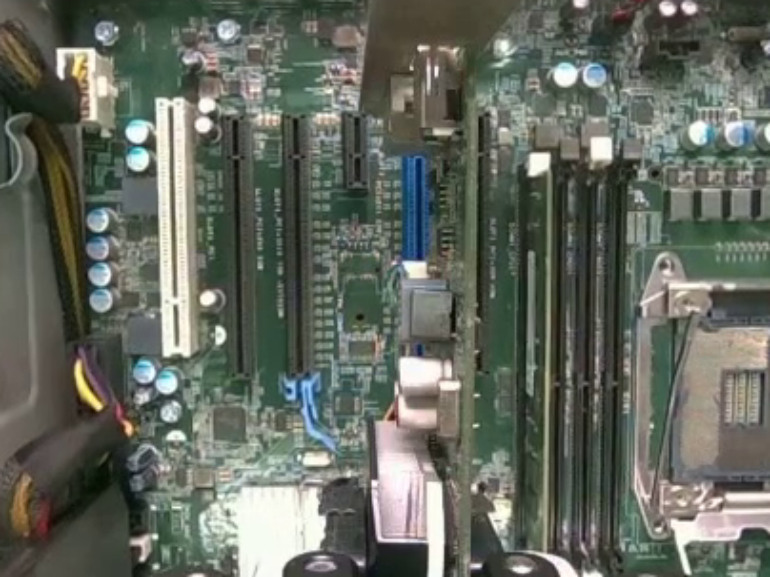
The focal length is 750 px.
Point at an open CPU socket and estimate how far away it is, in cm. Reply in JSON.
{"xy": [746, 395], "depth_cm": 26.4}
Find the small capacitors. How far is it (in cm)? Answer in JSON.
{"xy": [103, 252], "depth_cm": 25.3}
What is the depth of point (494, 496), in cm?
26.7
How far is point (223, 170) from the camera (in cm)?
25.4
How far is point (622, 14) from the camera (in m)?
0.237
